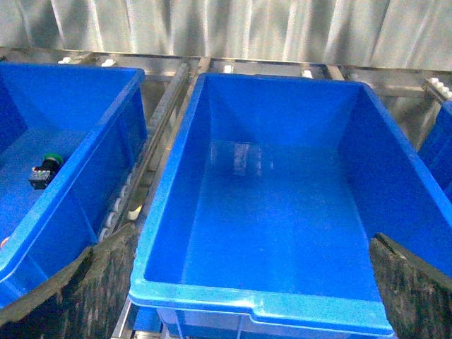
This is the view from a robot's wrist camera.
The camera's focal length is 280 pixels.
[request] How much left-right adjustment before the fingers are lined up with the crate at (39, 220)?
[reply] 21.4cm to the left
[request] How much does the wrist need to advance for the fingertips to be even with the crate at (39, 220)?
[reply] 16.4cm
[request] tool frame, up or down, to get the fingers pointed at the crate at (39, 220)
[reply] down
